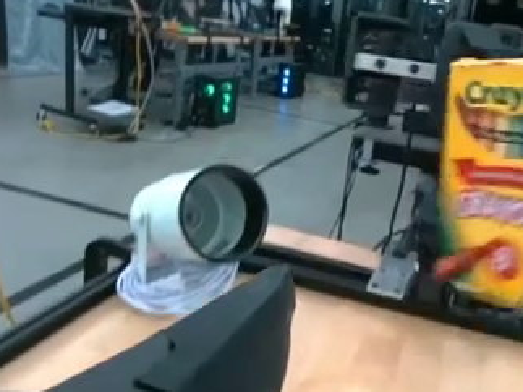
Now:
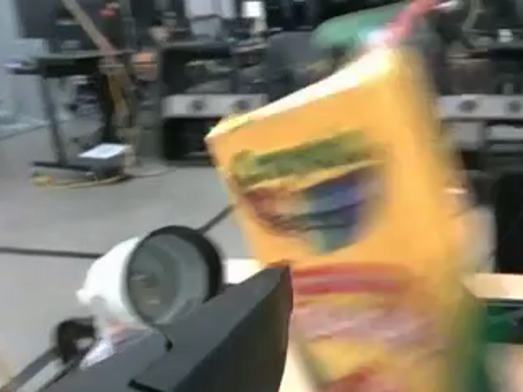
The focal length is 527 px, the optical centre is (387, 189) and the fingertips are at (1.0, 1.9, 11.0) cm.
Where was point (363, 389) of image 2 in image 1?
[491, 256]
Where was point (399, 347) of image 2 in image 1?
out of view
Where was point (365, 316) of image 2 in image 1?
[516, 206]
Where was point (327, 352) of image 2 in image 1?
[472, 227]
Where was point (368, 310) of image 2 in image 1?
[521, 202]
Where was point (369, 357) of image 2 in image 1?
[507, 234]
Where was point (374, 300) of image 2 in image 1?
out of view
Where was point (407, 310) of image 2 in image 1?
out of view
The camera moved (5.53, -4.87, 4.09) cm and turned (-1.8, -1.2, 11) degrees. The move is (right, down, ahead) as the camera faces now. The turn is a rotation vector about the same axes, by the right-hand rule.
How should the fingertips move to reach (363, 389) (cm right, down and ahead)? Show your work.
In image 1: (491, 256)
Lens distortion: small
Without the rotation = (491, 256) rotated by (1.8, 1.2, -11) degrees = (511, 217)
Shift in y = 217 − 389 = -172 px
Pixels from centre = 217 − 189 = 28 px
Depth = (focal length × move down − pixels from centre × move ahead) / shift = (527 × (-4.87) − 28 × 4.09) / (-172) = (-2566.49 − 114.52) / (-172) = -2681.01 / (-172) = 15.6 cm
Right of the camera = (x − centre x) × depth / focal length = (363 − 387) × 15.6 / 527 = -0.7 cm
Down from the camera = (y − centre y) × depth / focal length = (389 − 189) × 15.6 / 527 = 5.9 cm
From the fingertips = (right, down, depth) − fingertips = (-0.7, 5.9, 15.6) − (1.0, 1.9, 11.0) = (-1.7, 4.0, 4.6) cm
Between the fingers? no
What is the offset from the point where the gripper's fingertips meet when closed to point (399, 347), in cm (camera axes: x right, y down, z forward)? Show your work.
In image 1: out of view, so can't triangulate
Depth by eye ≈ 14.2 cm
Right of the camera = (x − centre x) × depth / focal length = (399 − 387) × 14.2 / 527 = 0.3 cm
Down from the camera = (y − centre y) × depth / focal length = (347 − 189) × 14.2 / 527 = 4.3 cm
From the fingertips = (right, down, depth) − fingertips = (0.3, 4.3, 14.2) − (1.0, 1.9, 11.0) = (-0.7, 2.4, 3.2) cm
Between the fingers? no
